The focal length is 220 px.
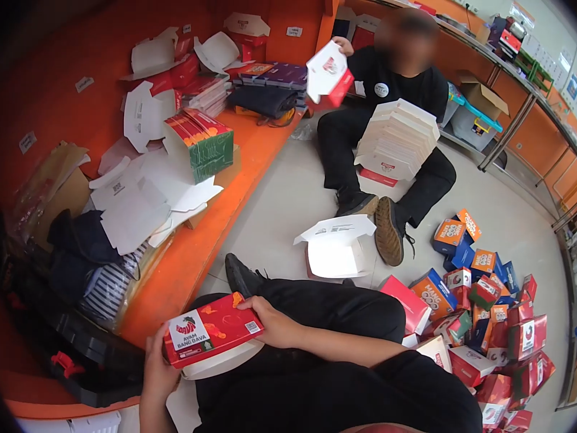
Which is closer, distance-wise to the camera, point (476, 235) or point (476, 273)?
point (476, 273)

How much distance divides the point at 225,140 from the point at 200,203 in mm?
157

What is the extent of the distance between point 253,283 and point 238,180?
0.310 metres

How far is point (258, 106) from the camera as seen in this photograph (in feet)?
2.729

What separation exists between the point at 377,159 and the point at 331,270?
0.518m

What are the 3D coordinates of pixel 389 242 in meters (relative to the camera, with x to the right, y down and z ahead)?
(0.363, 0.092, 0.744)

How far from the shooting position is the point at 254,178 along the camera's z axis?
26.80 inches

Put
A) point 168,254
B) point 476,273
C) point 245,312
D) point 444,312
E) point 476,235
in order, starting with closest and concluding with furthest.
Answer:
point 245,312, point 168,254, point 444,312, point 476,273, point 476,235

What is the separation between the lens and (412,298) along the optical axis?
0.560m

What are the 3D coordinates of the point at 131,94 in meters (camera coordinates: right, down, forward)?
(-0.551, -0.429, 0.544)

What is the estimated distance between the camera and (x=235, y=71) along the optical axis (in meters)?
0.901

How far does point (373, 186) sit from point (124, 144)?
996 millimetres

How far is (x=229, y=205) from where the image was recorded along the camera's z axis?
0.619 meters

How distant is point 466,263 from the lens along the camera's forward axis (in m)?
0.716

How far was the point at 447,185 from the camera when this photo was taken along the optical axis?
0.857 meters

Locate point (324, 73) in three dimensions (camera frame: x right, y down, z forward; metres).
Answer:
(0.105, -0.442, 0.578)

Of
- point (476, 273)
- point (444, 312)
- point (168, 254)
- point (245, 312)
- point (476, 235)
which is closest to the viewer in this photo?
point (245, 312)

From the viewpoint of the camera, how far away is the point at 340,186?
0.879 metres

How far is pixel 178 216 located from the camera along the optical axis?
0.465m

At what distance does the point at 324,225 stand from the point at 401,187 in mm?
521

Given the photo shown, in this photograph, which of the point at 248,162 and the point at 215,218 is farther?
the point at 248,162

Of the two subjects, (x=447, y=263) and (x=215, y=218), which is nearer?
(x=215, y=218)

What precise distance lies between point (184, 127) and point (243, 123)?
0.430m
